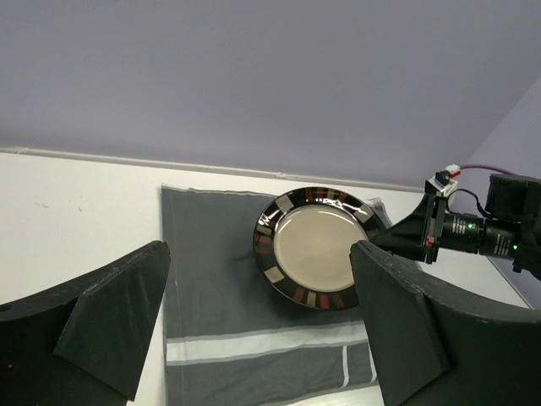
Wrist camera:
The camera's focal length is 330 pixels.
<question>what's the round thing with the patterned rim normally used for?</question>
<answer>it's normally used for serving or eating food.</answer>
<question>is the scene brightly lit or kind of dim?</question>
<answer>kind of dim</answer>
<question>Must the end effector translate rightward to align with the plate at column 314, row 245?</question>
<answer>yes</answer>
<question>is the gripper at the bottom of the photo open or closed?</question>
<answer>it's open</answer>
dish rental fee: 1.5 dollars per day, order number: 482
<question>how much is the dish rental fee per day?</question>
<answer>1.5 dollars</answer>
